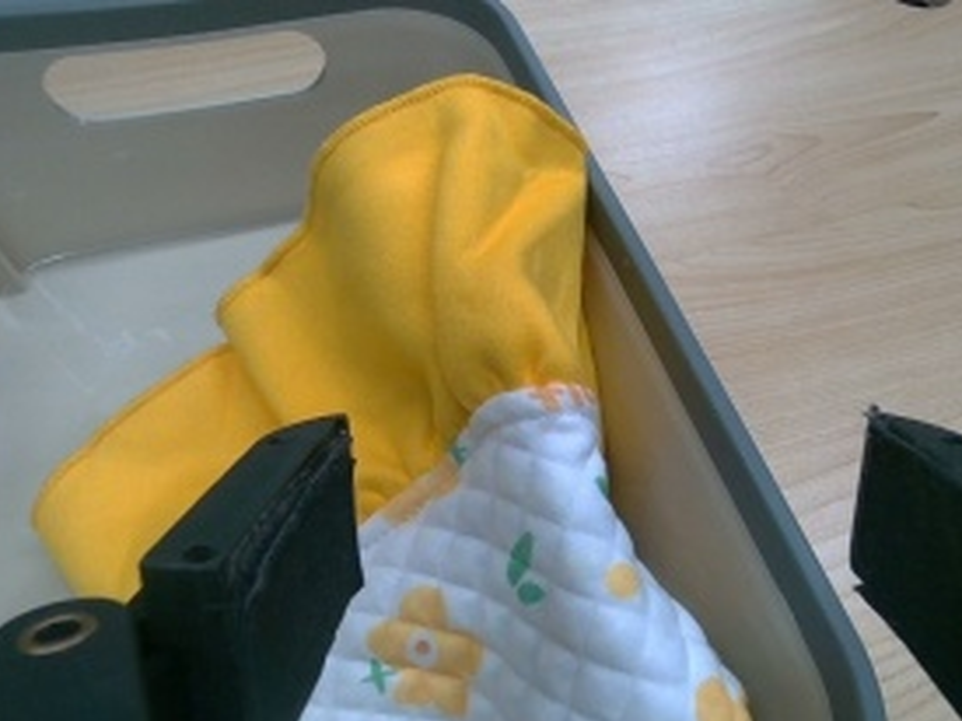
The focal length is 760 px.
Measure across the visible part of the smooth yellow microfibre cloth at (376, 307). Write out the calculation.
True size ≈ 16.6 cm
Endpoints: (37, 508), (585, 184)
Size in pixels = √((585 − 37)² + (508 − 184)²) = 637 px
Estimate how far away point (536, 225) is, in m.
0.17
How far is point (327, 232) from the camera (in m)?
0.18
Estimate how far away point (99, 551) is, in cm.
19.4
